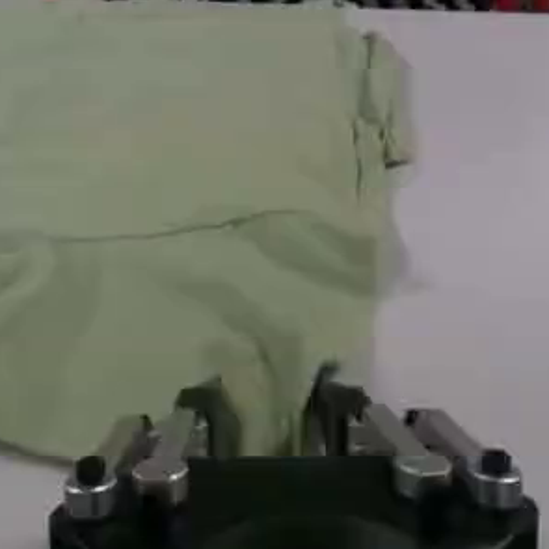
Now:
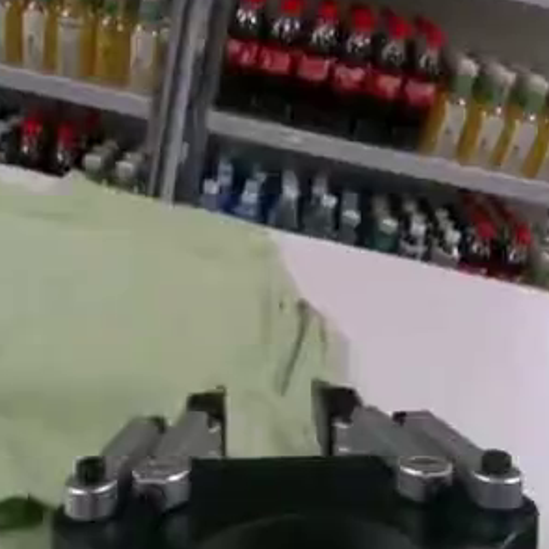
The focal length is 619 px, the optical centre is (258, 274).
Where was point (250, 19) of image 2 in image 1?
out of view
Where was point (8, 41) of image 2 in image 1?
out of view
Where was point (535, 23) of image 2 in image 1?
out of view
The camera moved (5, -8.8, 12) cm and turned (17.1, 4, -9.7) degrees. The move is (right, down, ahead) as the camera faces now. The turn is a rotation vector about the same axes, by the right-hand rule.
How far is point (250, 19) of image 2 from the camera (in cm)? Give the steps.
In image 1: out of view, so can't triangulate
Depth by eye ~ 117.0 cm
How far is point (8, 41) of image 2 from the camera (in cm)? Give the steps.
In image 1: out of view, so can't triangulate
Depth by eye ~ 121.2 cm
